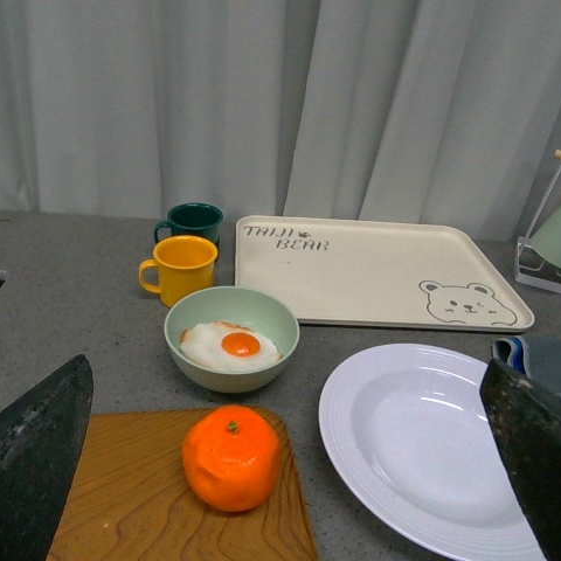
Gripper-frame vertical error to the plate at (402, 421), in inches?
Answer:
10.3 in down
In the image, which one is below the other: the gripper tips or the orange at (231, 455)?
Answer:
The orange at (231, 455)
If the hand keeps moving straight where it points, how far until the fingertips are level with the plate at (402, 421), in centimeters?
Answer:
23.7 cm
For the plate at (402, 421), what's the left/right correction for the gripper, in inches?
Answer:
5.7 in to the right
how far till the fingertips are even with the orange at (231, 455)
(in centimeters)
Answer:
14.3 cm
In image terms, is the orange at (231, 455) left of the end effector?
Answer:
Yes
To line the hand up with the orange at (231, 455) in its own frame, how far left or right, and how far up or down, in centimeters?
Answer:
1.5 cm to the left, 19.6 cm down
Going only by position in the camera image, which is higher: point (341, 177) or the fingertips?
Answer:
Point (341, 177)
